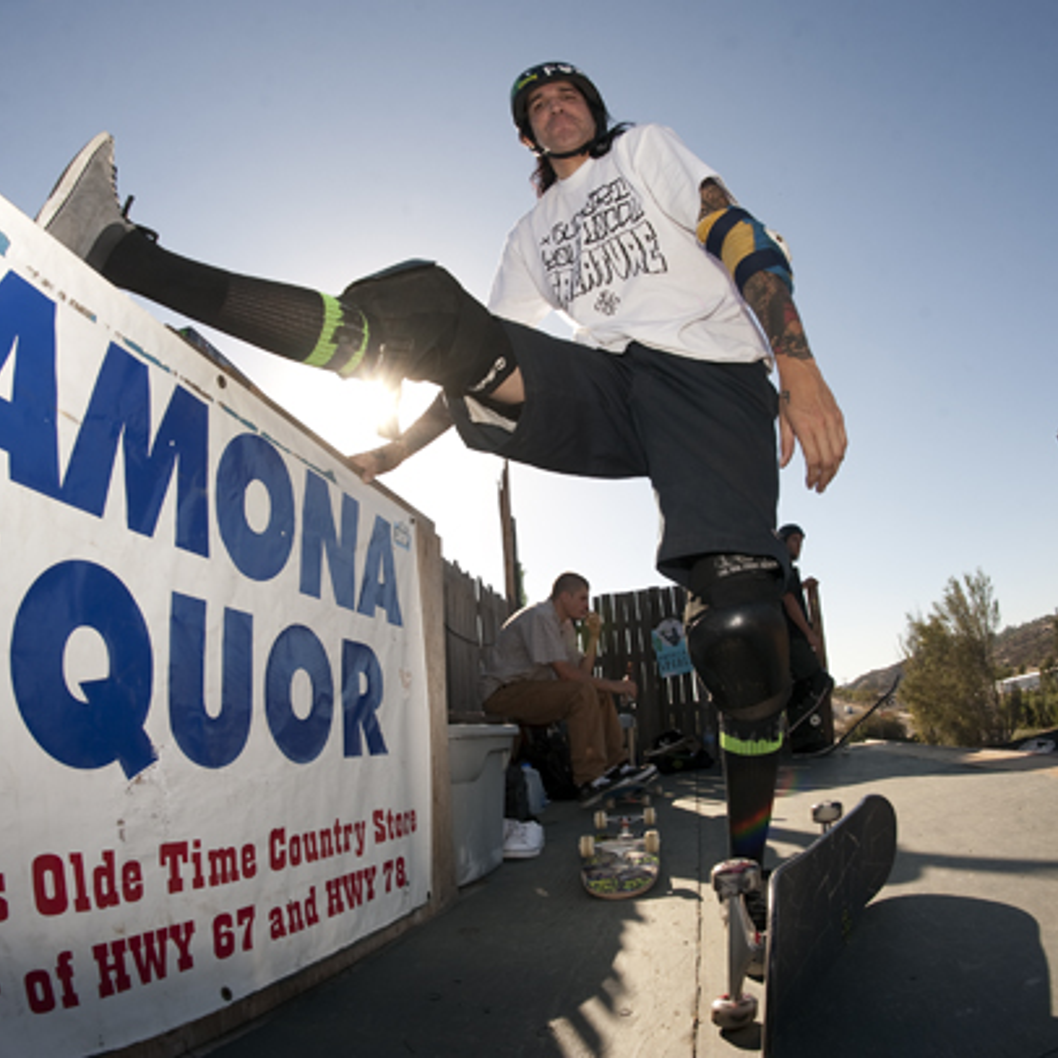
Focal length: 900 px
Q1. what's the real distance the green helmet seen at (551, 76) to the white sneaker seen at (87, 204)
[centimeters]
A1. approximately 116.7 centimeters

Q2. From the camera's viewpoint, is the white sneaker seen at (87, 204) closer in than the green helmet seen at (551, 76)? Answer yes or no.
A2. yes

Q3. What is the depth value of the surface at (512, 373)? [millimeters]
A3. approximately 1753 millimeters

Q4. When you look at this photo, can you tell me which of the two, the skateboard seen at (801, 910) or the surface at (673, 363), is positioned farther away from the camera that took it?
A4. the surface at (673, 363)

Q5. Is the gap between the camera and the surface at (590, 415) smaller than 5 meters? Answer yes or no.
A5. yes

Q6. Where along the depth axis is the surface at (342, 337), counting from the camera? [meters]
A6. approximately 1.571 meters

